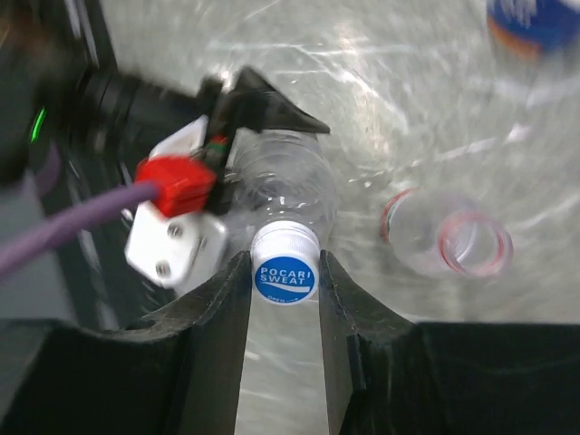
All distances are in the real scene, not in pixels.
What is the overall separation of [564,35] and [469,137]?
0.373 ft

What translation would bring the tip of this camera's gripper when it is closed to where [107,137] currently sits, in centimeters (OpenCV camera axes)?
(-9.2, -5.9, 3.3)

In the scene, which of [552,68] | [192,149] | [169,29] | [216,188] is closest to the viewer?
[216,188]

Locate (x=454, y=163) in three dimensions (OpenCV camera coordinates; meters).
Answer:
(0.170, -0.056, 0.382)

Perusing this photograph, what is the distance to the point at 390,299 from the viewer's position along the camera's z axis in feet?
1.313

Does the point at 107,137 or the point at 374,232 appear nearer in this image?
the point at 107,137

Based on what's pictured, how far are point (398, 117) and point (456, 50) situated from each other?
0.299 ft

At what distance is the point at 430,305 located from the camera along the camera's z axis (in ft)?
1.292

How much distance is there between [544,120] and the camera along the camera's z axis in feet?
1.202

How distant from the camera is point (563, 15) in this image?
29.2 cm

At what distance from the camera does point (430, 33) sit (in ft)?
1.241

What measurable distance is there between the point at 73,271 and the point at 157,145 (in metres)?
0.357

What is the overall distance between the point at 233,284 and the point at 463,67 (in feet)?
1.246

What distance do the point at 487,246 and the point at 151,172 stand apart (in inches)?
6.22

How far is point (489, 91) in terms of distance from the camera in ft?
1.223

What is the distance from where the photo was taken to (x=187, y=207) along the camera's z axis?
121 millimetres

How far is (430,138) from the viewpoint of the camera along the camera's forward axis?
1.260 ft

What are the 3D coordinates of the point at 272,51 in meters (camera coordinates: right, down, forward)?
(-0.028, -0.187, 0.404)

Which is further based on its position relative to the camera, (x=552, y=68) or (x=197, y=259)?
(x=552, y=68)

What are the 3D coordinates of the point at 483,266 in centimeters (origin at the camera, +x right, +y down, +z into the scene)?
(9.4, 2.6, 17.8)

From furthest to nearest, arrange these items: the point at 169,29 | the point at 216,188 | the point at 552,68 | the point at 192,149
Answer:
1. the point at 169,29
2. the point at 552,68
3. the point at 192,149
4. the point at 216,188

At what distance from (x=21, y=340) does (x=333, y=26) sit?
1.401ft

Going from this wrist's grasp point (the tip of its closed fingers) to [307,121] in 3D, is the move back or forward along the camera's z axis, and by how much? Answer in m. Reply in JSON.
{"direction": "forward", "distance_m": 0.096}

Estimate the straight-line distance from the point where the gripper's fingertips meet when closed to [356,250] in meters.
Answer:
0.264

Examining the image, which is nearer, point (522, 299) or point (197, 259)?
point (197, 259)

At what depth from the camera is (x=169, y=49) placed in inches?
16.61

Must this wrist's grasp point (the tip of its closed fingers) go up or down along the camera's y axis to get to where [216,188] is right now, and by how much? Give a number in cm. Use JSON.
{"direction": "up", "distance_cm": 2.9}
